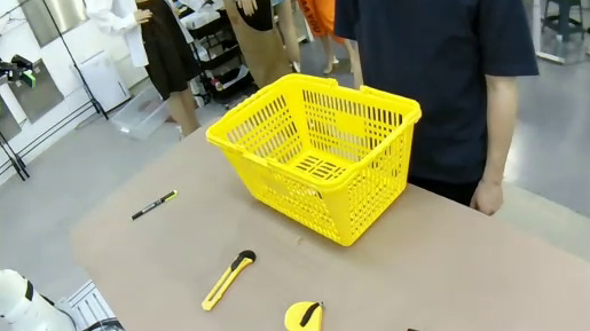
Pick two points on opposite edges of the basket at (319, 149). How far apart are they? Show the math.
True size ≈ 27.4 cm
Edges: (278, 210), (345, 87)
Size in the image = √((345 − 278)² + (210 − 87)²) = 140 px
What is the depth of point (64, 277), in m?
2.29
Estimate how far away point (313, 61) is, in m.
3.37
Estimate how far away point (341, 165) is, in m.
0.91
